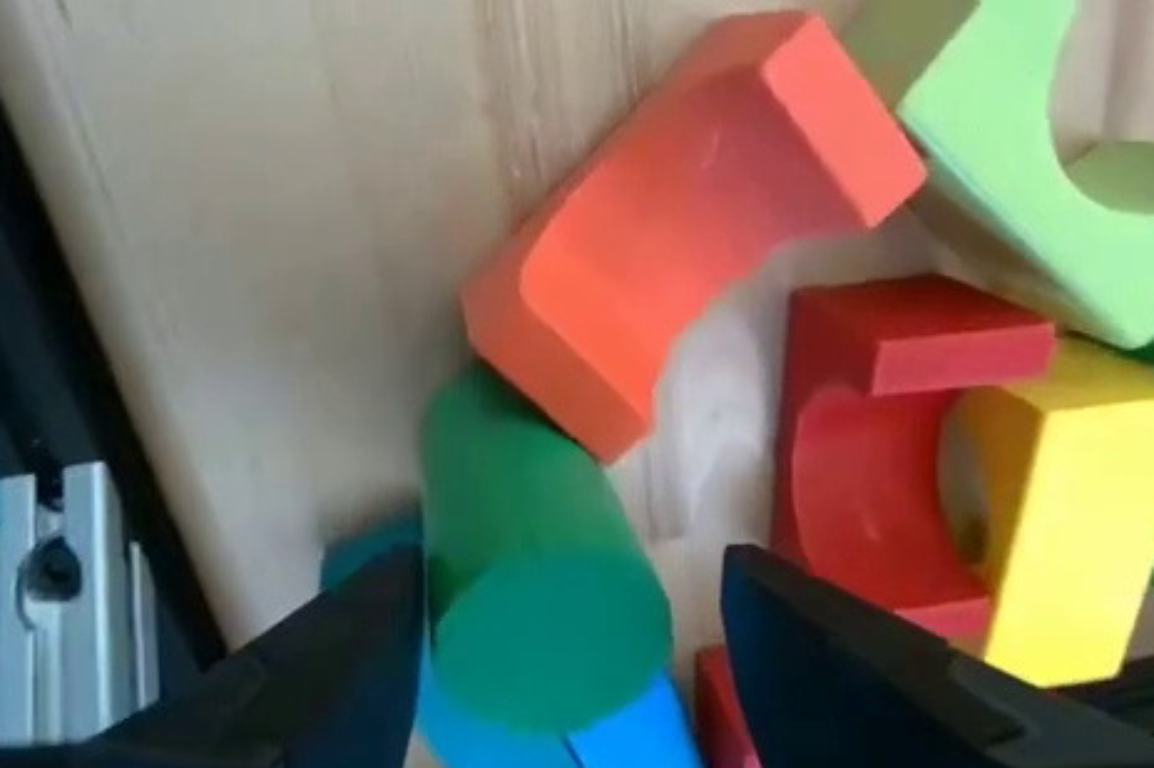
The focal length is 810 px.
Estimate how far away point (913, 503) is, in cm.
15.1
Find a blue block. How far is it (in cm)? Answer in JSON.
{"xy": [637, 754], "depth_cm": 16.6}
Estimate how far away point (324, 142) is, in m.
0.122
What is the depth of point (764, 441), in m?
0.153
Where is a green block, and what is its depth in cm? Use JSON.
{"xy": [548, 600], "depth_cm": 9.1}
